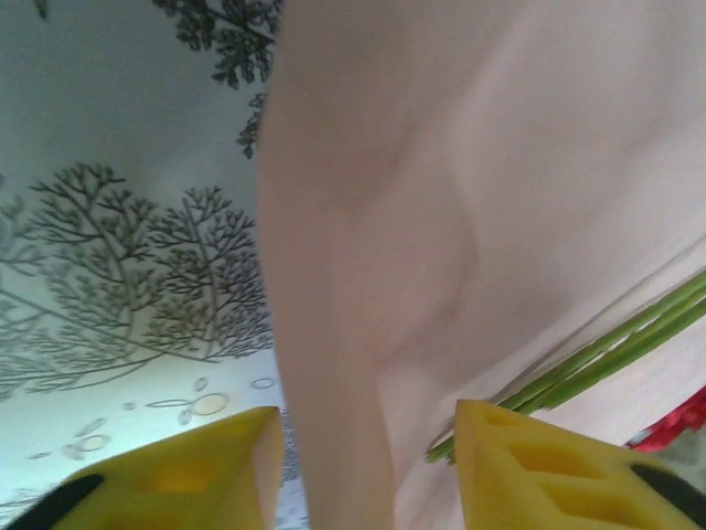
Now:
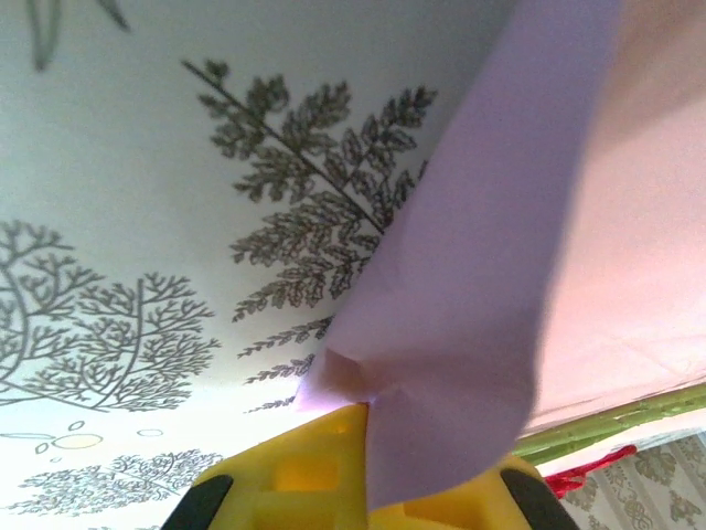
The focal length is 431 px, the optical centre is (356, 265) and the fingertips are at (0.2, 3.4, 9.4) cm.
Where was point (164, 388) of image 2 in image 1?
[252, 322]
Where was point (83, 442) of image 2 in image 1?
[214, 404]
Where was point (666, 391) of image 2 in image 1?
out of view
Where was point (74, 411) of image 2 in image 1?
[192, 366]
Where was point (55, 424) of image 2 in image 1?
[184, 385]
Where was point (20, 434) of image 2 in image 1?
[161, 402]
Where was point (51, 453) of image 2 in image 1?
[194, 422]
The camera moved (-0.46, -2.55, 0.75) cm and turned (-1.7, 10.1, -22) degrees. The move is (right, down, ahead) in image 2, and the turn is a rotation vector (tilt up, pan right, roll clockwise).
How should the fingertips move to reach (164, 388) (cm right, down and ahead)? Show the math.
Same point in image 1: (252, 322)
Lens distortion: small
Corrected for the turn = (252, 322) rotated by (1.7, -10.1, 22) degrees = (157, 252)
Parallax in y = 252 - 388 = -136 px
Pixels from centre = 252 - 265 = -13 px
Depth = (focal length × move down - pixels from centre × move ahead) / parallax = (431 × (-2.55) - (-13) × 0.75) / (-136) = (-1099.05 - (-9.75)) / (-136) = -1089.3 / (-136) = 8.0 cm
Right of the camera = (x - centre x) × depth / focal length = (164 - 356) × 8.0 / 431 = -3.6 cm
Down from the camera = (y - centre y) × depth / focal length = (388 - 265) × 8.0 / 431 = 2.3 cm
Offset = (right, down, depth) - fingertips = (-3.6, 2.3, 8.0) - (0.2, 3.4, 9.4) = (-3.8, -1.1, -1.4) cm
Between the fingers? maybe
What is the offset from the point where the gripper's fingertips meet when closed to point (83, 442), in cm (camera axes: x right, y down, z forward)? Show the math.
Same point in image 1: (214, 404)
Lens distortion: small
Corrected for the turn = (214, 404) rotated by (1.7, -10.1, 22) degrees = (82, 319)
Parallax in y = 319 - 442 = -123 px
Pixels from centre = 319 - 265 = 54 px
Depth = (focal length × move down - pixels from centre × move ahead) / parallax = (431 × (-2.55) - 54 × 0.75) / (-123) = (-1099.05 - 40.5) / (-123) = -1139.55 / (-123) = 9.3 cm
Right of the camera = (x - centre x) × depth / focal length = (83 - 356) × 9.3 / 431 = -5.9 cm
Down from the camera = (y - centre y) × depth / focal length = (442 - 265) × 9.3 / 431 = 3.8 cm
Offset = (right, down, depth) - fingertips = (-5.9, 3.8, 9.3) - (0.2, 3.4, 9.4) = (-6.1, 0.4, -0.1) cm
Between the fingers? no
